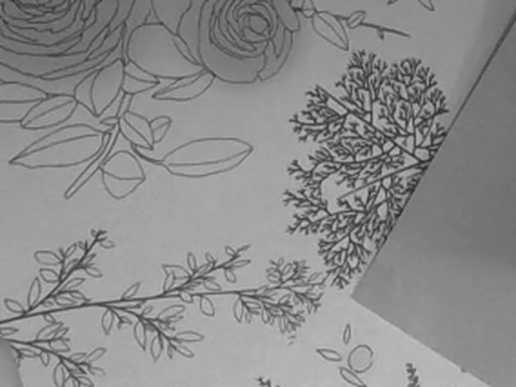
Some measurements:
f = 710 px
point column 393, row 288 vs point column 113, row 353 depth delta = 1.0 inches.
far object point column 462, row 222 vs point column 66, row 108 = Point column 462, row 222.
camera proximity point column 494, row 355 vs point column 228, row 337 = Point column 228, row 337.
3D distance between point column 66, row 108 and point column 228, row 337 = 2.5 inches.
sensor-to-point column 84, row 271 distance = 6.1 inches.
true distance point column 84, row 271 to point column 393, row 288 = 3.1 inches.
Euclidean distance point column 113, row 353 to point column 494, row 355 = 4.3 inches.
